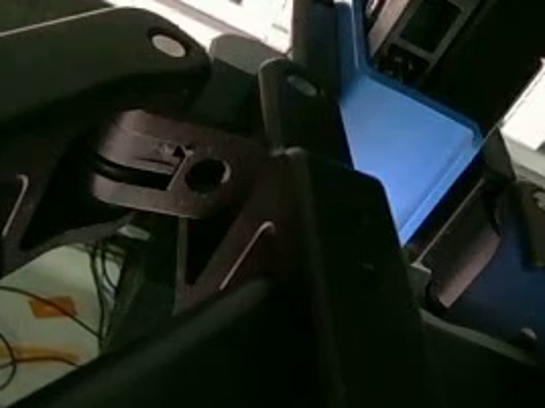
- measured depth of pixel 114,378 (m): 0.071
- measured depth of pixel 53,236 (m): 0.105
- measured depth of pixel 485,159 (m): 0.135
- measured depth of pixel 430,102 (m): 0.130
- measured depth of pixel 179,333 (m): 0.078
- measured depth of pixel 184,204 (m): 0.112
